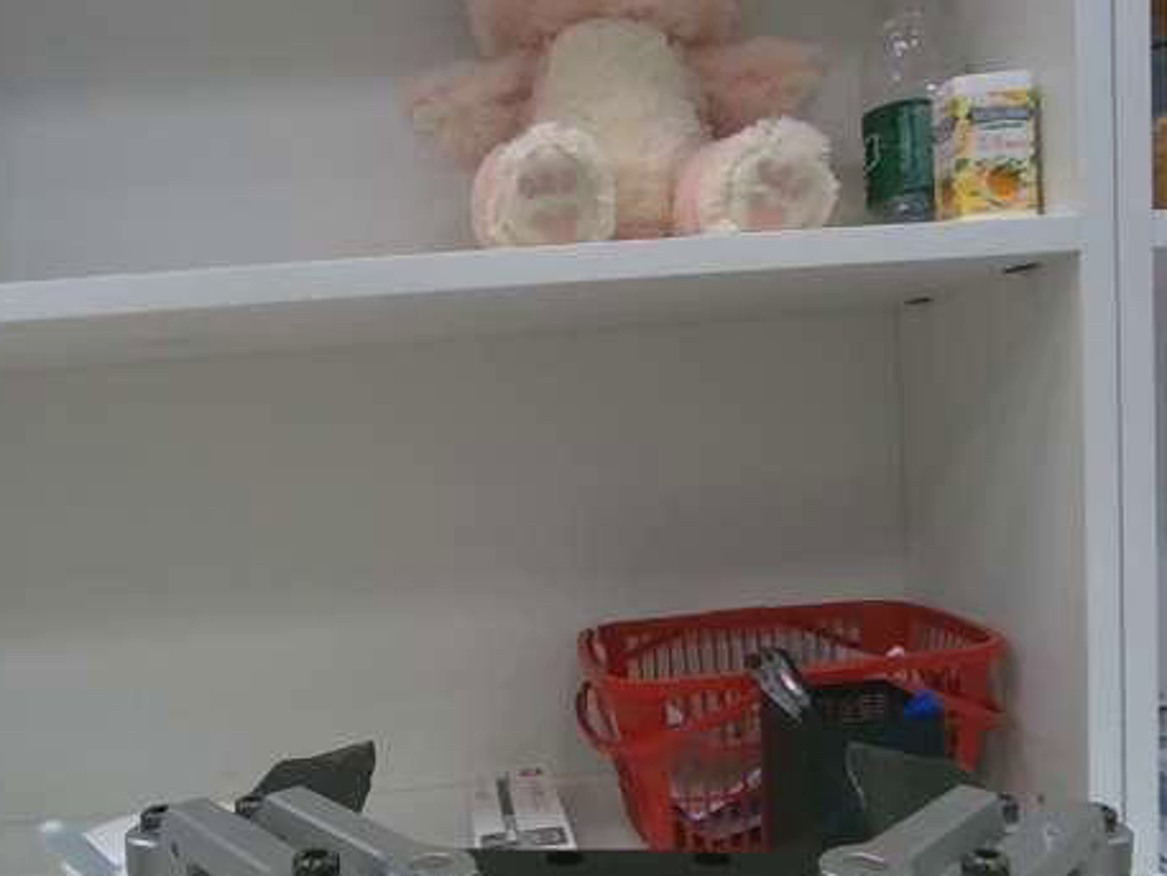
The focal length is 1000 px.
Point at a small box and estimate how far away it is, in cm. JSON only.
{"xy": [989, 116], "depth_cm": 51.4}
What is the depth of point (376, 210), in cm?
70.0
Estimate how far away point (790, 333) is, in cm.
72.8
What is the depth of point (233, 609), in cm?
72.5
